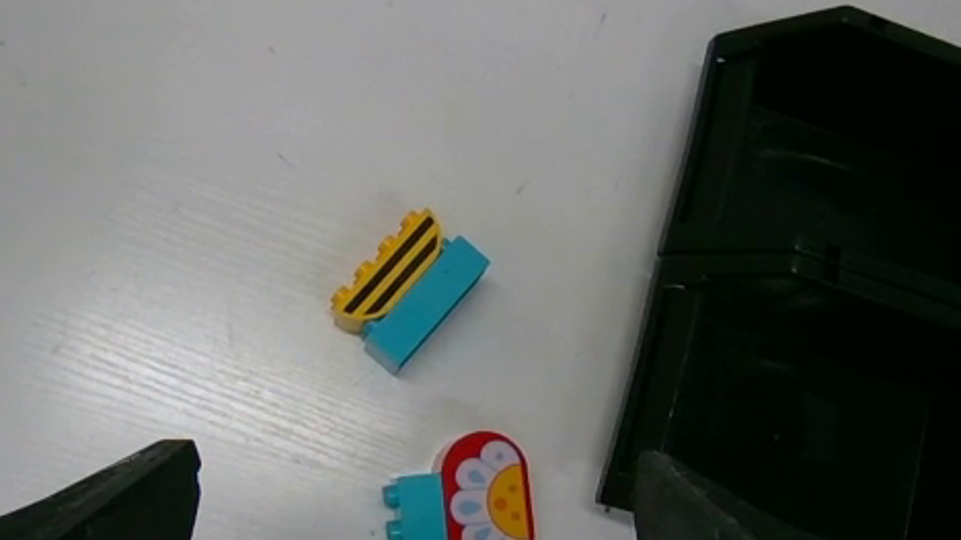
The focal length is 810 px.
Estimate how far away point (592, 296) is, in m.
0.401
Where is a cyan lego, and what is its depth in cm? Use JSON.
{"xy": [395, 337], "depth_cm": 35.3}
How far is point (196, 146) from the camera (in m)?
0.384
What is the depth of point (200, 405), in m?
0.368
